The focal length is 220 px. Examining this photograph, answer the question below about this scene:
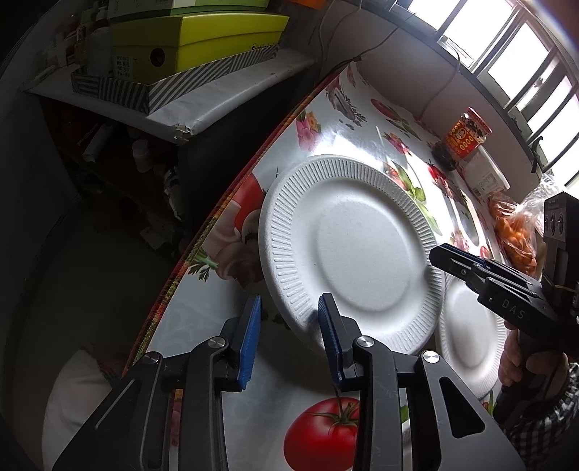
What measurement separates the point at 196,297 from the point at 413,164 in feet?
1.07

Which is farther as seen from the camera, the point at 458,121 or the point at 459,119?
the point at 459,119

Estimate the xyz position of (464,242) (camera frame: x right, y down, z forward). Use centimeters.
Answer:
(25.5, -0.1, 24.7)

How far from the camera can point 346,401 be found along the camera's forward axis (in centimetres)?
11.7

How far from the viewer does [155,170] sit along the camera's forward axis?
439 mm

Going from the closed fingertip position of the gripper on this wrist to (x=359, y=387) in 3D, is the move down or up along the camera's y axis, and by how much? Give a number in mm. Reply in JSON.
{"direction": "down", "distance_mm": 17}

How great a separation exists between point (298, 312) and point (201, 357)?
0.06 m

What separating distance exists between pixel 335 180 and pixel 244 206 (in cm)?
8.1

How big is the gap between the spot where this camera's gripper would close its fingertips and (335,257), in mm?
49

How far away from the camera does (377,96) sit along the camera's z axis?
0.39 meters

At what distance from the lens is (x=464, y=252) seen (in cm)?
15.8

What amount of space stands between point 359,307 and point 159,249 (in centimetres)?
74.1

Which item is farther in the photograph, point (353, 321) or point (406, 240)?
point (406, 240)

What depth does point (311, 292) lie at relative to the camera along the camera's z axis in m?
0.13

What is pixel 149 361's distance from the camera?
0.06 m

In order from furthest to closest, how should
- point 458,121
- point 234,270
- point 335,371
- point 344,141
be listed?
1. point 458,121
2. point 344,141
3. point 234,270
4. point 335,371

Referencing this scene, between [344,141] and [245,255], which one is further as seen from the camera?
[344,141]

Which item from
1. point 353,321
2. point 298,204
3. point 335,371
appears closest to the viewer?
point 335,371

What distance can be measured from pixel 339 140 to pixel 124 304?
78.6 cm

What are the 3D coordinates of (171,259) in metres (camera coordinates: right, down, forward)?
(-0.413, 0.058, 0.712)

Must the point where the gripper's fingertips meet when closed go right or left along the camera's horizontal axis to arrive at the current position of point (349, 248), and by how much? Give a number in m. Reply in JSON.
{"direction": "right", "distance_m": 0.047}

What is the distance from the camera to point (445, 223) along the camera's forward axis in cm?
24.4

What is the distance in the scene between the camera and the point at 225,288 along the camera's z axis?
12.6 cm

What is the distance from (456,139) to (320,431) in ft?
1.54

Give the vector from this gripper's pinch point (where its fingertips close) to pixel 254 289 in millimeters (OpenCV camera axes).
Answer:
(-20, -6, 2)

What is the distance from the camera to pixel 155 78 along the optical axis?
0.16 meters

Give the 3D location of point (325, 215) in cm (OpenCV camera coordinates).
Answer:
(2.9, -2.2, 16.8)
